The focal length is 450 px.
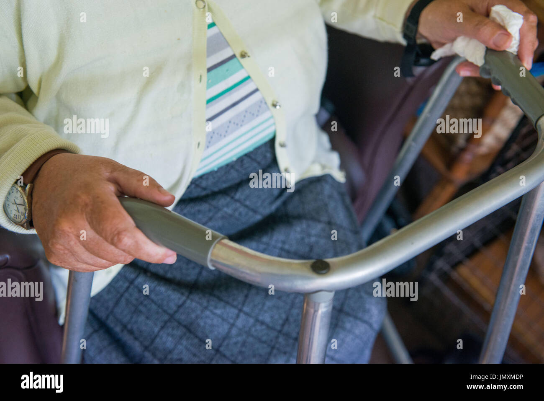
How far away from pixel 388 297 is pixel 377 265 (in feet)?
3.41

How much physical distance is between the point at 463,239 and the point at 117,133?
98 cm

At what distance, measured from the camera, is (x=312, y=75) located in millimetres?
747

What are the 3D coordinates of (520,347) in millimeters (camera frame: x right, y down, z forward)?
(621, 367, 1135)

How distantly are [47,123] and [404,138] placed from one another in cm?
112

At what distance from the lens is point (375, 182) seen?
97 centimetres

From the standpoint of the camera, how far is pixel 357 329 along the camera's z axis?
2.35 ft

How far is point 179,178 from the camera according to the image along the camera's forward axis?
0.65m

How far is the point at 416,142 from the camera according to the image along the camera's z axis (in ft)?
2.55

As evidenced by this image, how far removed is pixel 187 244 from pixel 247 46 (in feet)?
1.19

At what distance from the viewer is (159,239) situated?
0.40 metres

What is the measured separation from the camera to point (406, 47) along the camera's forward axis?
72cm

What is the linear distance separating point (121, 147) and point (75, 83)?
0.09 meters

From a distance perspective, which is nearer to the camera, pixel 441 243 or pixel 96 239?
pixel 96 239

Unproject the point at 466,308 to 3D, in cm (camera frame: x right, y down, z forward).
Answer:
(53, 30, 125)

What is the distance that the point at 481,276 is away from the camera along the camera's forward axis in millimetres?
1216

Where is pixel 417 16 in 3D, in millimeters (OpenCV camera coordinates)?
(219, -276, 682)

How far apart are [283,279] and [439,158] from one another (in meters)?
1.00

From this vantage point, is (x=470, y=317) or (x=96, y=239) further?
(x=470, y=317)

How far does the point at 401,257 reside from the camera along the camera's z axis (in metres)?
0.39
